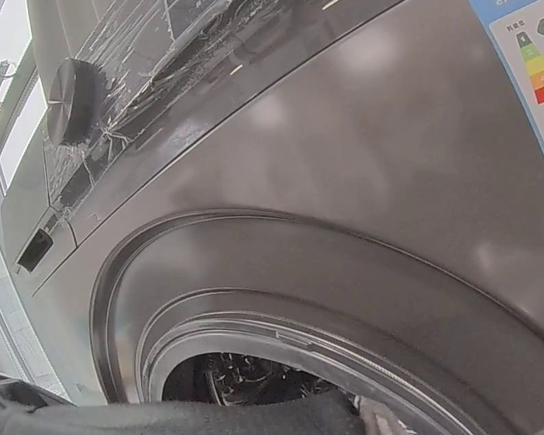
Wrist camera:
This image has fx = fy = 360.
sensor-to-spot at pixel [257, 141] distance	165 mm
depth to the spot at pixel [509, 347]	128 mm
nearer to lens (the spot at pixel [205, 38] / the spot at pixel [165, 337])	the spot at pixel [205, 38]
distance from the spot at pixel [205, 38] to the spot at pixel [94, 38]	120 mm
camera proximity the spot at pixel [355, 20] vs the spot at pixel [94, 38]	the spot at pixel [355, 20]
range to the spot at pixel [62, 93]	229 mm
